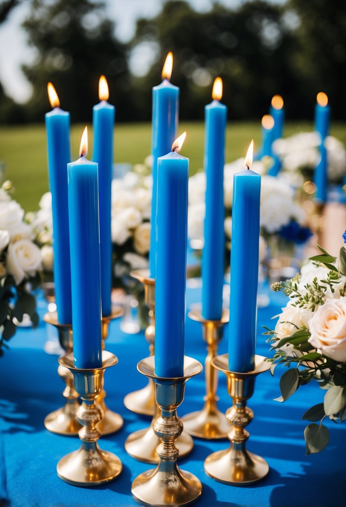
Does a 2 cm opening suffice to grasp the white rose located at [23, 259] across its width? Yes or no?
No
